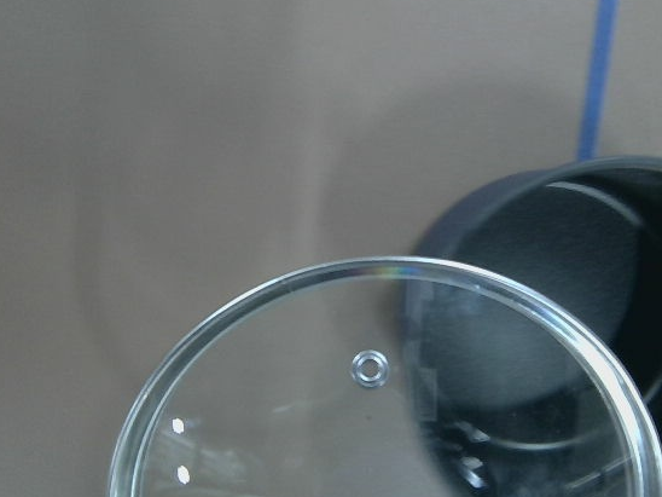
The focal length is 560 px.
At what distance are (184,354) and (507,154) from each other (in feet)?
0.64

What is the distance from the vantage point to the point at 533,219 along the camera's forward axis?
0.935 feet

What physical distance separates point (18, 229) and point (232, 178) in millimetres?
115

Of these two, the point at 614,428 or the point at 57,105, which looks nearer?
the point at 614,428

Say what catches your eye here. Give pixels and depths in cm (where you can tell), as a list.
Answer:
- lid (329, 446)
- pot (605, 313): 29.3 cm

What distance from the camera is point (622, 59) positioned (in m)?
0.28

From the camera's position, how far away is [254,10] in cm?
28.1

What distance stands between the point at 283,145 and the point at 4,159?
0.14 metres

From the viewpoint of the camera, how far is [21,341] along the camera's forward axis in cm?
30.8

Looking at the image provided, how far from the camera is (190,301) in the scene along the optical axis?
0.30 meters

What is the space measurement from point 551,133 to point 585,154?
0.85 inches

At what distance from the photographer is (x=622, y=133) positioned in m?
0.29

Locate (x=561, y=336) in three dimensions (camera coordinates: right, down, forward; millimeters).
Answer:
(77, 30, 185)

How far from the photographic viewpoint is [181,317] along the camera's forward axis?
1.002 ft

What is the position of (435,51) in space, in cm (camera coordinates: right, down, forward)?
(5.3, -10.0, 28.4)

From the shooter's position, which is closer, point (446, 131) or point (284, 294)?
point (284, 294)

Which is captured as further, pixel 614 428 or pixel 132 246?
pixel 132 246

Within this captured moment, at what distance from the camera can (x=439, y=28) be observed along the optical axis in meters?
0.28
